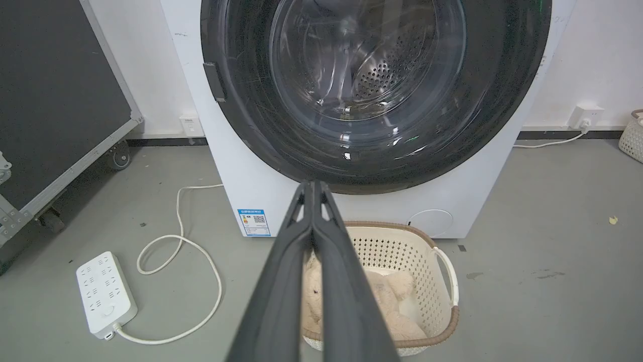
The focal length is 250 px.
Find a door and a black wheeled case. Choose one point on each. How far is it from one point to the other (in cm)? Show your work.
Door: at (502, 100), depth ≈ 36.9 cm
Black wheeled case: at (55, 96), depth ≈ 73.9 cm
Gap in the image plane ≈ 113.6 cm
Depth gap = 73.9 - 36.9 = 37.0 cm
Total distance = sqrt(gap in the image plane^2 + depth gap^2) = sqrt(113.6^2 + 37.0^2) = 119.5 cm
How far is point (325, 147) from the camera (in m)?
0.476
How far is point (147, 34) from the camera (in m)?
0.893
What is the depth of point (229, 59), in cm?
37.5
